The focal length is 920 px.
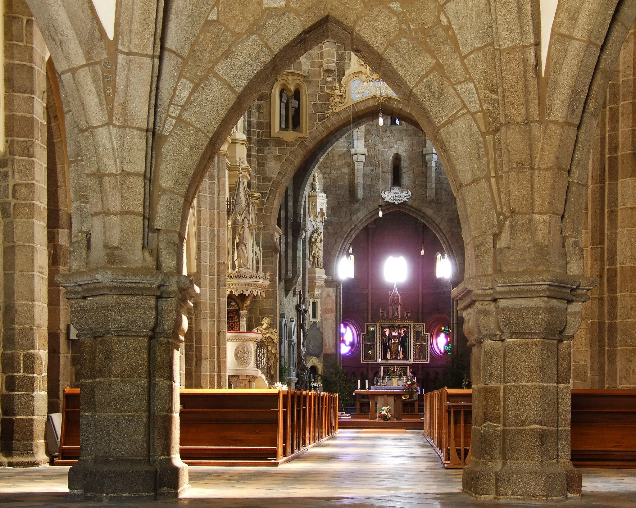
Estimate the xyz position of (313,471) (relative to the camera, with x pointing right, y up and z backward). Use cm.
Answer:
(-4, -183, -773)

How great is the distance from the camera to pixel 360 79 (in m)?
19.5

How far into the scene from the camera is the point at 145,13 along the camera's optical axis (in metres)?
5.69

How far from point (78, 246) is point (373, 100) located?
14.2 meters

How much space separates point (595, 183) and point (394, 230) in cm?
2093

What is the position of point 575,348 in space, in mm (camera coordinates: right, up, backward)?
(3077, -1132, -10930)

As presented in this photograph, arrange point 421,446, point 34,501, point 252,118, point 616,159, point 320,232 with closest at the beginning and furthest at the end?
point 34,501 → point 616,159 → point 421,446 → point 252,118 → point 320,232

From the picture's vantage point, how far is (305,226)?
2253 centimetres

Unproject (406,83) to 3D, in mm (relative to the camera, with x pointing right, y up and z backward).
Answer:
(576, 1105, -5934)

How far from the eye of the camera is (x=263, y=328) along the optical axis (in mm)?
17875

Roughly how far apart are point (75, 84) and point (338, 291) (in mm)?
22916

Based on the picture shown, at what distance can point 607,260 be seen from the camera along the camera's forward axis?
9.52 meters

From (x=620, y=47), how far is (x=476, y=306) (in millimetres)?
1863

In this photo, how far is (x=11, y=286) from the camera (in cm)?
830

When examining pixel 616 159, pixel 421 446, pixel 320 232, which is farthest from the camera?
pixel 320 232

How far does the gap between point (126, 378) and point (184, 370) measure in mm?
7575

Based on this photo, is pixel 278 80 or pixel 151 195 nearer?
pixel 151 195

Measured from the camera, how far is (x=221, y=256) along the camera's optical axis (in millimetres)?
13820

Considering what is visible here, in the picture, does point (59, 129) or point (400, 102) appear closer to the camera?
point (59, 129)

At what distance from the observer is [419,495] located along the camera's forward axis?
225 inches

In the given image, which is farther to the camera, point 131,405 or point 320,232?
point 320,232

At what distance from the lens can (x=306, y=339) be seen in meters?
25.3

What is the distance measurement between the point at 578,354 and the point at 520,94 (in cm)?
590
